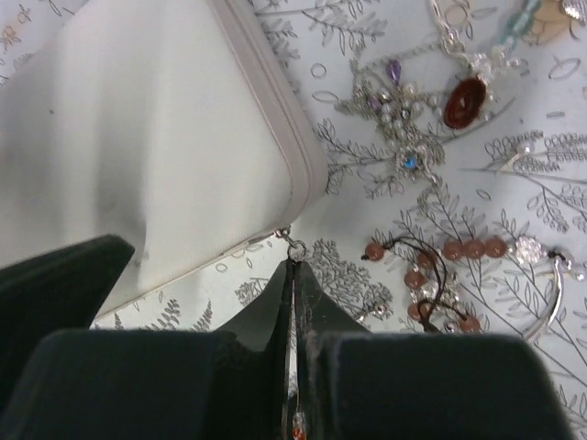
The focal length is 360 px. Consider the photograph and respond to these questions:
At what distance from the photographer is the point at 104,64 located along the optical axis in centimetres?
12.8

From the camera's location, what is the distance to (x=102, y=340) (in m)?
0.034

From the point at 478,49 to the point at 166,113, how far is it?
0.116m

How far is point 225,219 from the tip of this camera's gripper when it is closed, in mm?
43

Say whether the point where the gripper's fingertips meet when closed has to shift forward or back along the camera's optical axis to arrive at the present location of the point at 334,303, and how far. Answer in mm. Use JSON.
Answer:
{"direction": "back", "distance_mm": 51}

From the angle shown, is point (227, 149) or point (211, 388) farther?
point (227, 149)

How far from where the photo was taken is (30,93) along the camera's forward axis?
0.469 ft

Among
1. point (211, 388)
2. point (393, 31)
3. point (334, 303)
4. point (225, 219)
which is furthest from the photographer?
point (393, 31)

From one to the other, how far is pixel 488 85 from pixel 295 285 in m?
0.101

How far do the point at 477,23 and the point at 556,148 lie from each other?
0.054 m

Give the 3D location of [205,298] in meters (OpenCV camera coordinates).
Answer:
(-0.048, 0.039, 0.190)

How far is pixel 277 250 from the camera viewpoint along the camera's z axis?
0.564 ft

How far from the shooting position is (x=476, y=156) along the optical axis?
0.139 meters

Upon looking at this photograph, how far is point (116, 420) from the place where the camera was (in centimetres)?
3.0

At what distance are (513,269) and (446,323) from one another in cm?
3.4

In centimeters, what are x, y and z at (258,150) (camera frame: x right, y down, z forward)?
(-1.2, -2.3, 11.4)

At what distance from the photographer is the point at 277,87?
5.13 inches

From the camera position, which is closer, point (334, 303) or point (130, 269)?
point (334, 303)

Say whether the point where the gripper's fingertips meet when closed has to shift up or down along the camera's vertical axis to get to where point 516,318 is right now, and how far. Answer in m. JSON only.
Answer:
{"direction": "down", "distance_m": 0.019}

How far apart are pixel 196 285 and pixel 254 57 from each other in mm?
118

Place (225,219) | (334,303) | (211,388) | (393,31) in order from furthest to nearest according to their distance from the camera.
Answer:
1. (393,31)
2. (225,219)
3. (334,303)
4. (211,388)

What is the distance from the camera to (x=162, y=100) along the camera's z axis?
0.122 metres

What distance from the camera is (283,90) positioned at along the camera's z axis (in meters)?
0.138

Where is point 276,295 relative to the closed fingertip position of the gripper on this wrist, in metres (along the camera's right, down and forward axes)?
(-0.005, 0.002, -0.045)

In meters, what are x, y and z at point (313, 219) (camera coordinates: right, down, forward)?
(0.007, -0.002, 0.164)

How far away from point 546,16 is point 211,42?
0.116 meters

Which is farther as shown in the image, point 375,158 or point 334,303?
point 375,158
